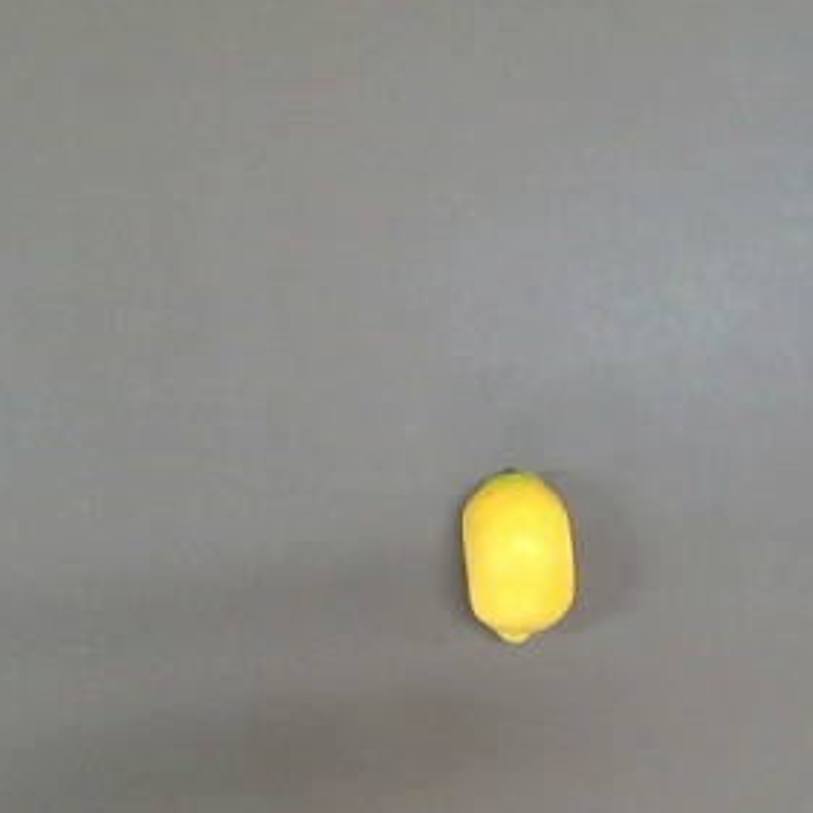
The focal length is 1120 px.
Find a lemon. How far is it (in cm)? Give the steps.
Position in the image: (516, 525)
Edge pixels: (511, 472), (525, 639)
Span in pixels = sqrt((525 - 511)^2 + (639 - 472)^2) = 168 px
Physical span ≈ 8.9 cm
Depth = focal length * physical span / span in pixels = 1120 * 8.9 / 168 = 59.3 cm
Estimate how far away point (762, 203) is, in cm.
61.0
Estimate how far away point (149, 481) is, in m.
0.628
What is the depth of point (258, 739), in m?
0.646
